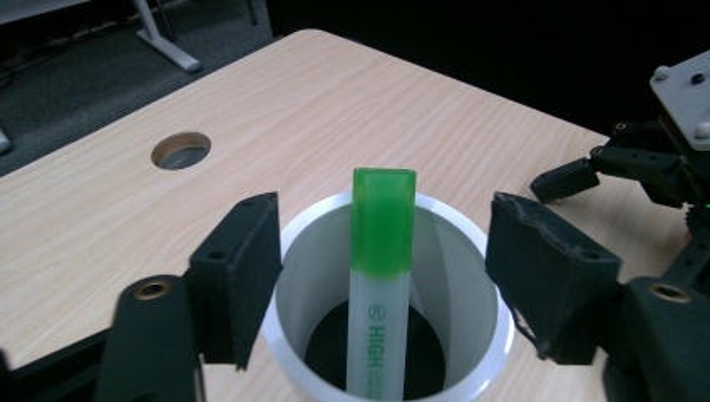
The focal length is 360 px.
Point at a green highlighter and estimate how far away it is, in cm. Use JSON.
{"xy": [382, 277], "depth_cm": 14.1}
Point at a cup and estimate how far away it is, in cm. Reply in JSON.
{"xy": [451, 243], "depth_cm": 15.0}
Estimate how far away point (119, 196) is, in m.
0.278
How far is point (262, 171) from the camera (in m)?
0.297
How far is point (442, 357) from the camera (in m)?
0.196
